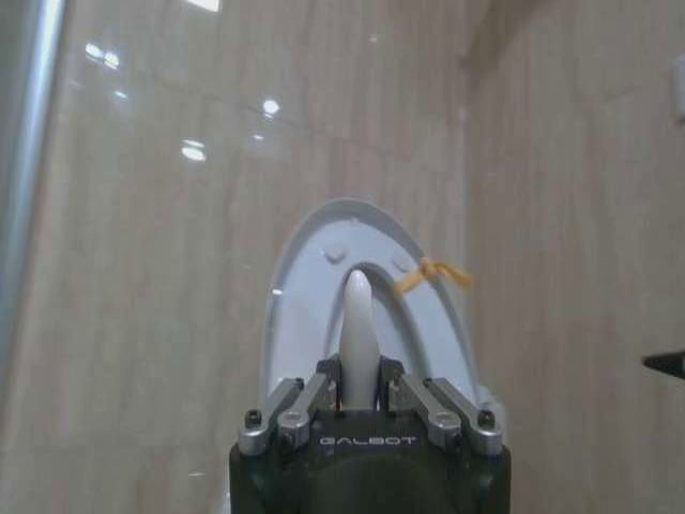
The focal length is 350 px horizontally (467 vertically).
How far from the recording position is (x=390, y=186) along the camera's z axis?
102.2cm

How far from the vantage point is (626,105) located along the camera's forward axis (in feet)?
2.357

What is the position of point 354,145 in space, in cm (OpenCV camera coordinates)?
(2.7, -24.6, 98.1)

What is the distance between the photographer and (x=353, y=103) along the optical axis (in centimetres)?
99.2

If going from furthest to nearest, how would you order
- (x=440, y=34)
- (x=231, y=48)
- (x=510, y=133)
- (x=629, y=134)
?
(x=440, y=34), (x=510, y=133), (x=231, y=48), (x=629, y=134)

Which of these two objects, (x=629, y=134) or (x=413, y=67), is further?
(x=413, y=67)

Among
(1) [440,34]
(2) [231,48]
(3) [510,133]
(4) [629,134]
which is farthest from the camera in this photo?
(1) [440,34]

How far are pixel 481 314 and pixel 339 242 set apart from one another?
0.597 metres

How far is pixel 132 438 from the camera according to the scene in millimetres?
691

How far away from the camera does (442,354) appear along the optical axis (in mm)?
615

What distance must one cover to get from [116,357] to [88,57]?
48.1 centimetres

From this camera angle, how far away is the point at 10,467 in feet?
2.029

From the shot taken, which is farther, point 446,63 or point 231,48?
point 446,63

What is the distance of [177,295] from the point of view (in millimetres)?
762

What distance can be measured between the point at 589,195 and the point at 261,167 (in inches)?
30.22

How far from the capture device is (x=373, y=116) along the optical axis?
1.015 metres

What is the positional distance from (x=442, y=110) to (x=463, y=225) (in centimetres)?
29.0

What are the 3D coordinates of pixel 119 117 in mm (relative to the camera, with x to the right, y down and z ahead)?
(-492, -234, 747)

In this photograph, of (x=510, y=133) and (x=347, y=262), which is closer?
(x=347, y=262)

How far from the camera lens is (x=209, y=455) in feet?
2.436

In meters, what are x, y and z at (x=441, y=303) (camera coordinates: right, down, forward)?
(0.184, 0.061, 0.660)

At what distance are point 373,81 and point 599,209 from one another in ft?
2.086

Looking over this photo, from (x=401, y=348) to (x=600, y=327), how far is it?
1.439 feet
